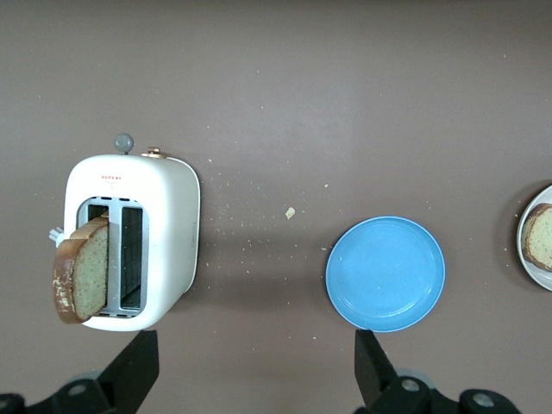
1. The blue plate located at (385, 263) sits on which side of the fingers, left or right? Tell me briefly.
Should be right.
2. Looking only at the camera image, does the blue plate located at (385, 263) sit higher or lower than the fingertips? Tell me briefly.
In the camera image, the blue plate located at (385, 263) appears higher than the fingertips.
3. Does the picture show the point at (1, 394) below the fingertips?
Yes.
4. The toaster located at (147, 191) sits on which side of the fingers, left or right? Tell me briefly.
Should be left.
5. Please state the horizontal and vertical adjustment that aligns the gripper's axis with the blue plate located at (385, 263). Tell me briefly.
You'd move 191 mm right and 62 mm down.
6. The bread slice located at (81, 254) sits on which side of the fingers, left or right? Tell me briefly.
Should be left.
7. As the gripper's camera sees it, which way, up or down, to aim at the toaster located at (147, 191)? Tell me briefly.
Up in the wrist-cam view.
